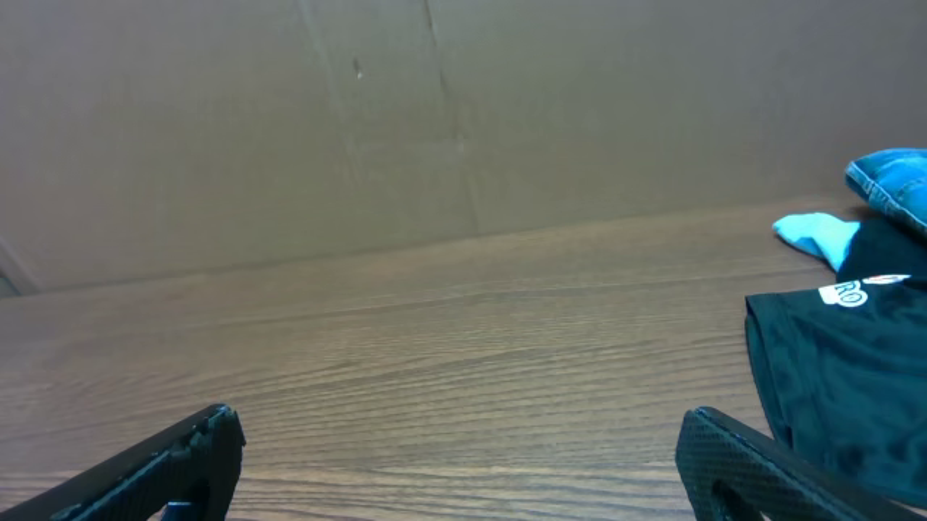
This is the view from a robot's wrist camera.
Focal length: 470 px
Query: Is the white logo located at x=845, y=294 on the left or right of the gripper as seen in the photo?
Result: The white logo located at x=845, y=294? right.
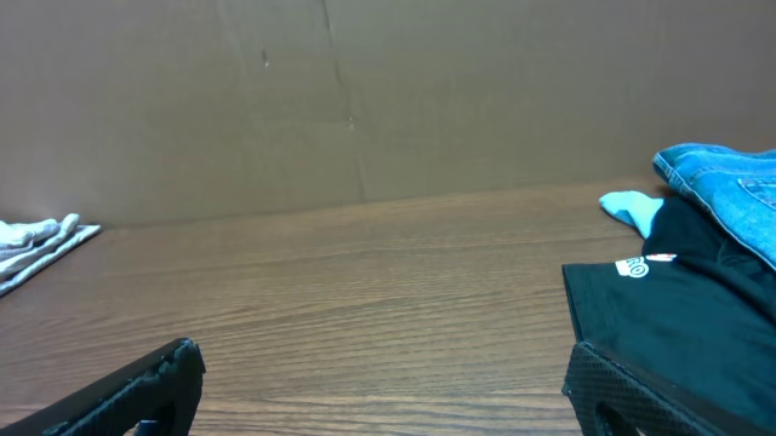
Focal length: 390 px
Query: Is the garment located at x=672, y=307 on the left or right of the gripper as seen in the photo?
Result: The garment located at x=672, y=307? right.
